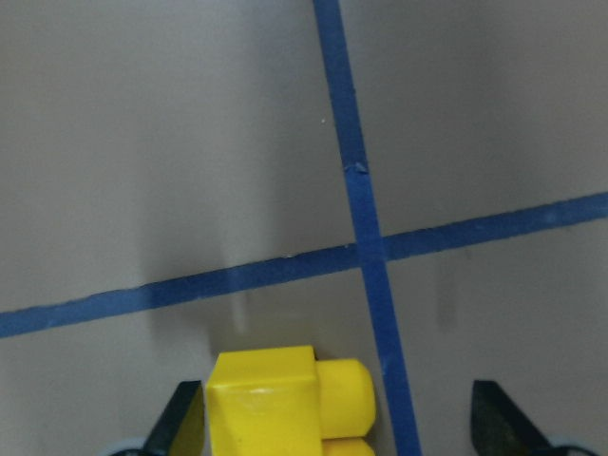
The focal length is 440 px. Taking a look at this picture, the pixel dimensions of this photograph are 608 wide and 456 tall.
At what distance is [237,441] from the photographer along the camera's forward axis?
0.156m

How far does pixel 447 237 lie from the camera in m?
0.179

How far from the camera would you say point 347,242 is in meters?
0.180

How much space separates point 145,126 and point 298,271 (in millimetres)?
83

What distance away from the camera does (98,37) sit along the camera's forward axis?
17.1cm

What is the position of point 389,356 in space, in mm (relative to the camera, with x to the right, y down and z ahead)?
(32, 54, 185)

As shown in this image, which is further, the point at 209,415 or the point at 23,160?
the point at 23,160

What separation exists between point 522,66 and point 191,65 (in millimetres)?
129

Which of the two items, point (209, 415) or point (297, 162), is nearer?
point (209, 415)

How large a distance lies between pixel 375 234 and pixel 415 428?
0.282ft

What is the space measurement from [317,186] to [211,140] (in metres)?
0.046

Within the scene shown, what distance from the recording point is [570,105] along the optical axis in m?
0.176

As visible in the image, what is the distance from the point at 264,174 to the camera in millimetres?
178

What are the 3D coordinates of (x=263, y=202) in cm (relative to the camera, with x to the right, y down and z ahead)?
(-1.9, -1.0, 17.9)

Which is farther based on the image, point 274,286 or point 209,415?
point 274,286

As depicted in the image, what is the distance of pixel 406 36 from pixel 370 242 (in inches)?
3.20

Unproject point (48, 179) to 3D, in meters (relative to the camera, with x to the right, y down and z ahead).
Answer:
(-0.105, -0.019, 0.177)

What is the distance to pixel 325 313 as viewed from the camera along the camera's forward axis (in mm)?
182

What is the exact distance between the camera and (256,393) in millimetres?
154

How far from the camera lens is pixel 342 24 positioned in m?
0.170

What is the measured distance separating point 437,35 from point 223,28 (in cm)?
8.2
